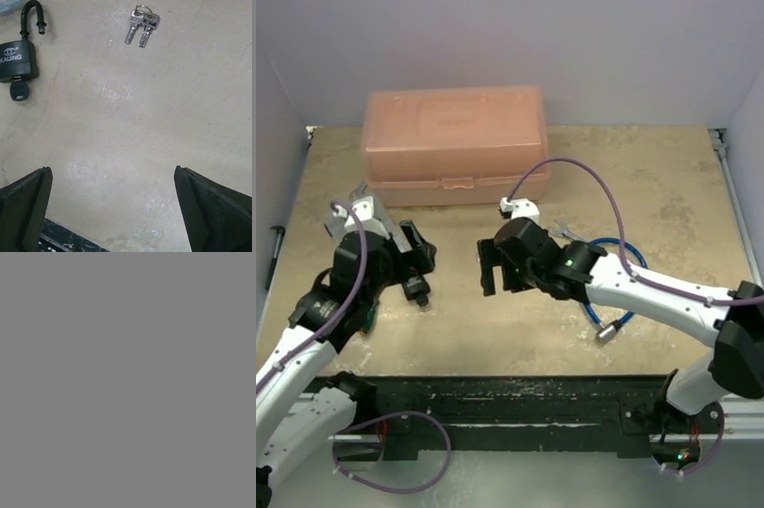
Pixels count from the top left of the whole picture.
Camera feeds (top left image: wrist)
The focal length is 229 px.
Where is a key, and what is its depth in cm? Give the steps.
Location: (19, 93)
Endpoints: (19, 80), (19, 101)
Apparent size = 101 - 80 = 21 px
Actual size ~ 2.8 cm
Depth = focal length * actual size / apparent size = 229 * 2.8 / 21 = 30.5 cm
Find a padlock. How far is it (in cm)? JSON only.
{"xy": [13, 60], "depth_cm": 29.9}
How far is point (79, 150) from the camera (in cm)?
31.0
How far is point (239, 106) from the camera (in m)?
0.256
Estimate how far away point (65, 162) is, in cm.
31.7
